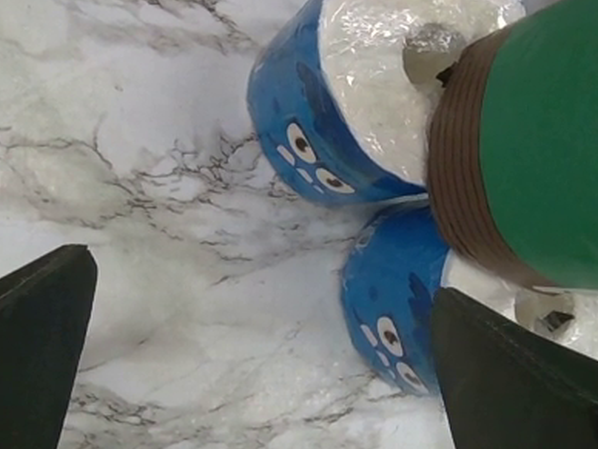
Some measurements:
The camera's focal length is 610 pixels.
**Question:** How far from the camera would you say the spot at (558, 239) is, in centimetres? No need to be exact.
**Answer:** 20

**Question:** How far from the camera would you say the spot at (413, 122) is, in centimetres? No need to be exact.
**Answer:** 25

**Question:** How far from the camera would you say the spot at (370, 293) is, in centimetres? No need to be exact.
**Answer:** 31

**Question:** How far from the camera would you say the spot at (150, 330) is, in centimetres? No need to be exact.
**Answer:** 31

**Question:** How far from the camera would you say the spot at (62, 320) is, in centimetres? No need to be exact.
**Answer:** 13

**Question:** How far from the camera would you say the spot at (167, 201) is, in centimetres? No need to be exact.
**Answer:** 31

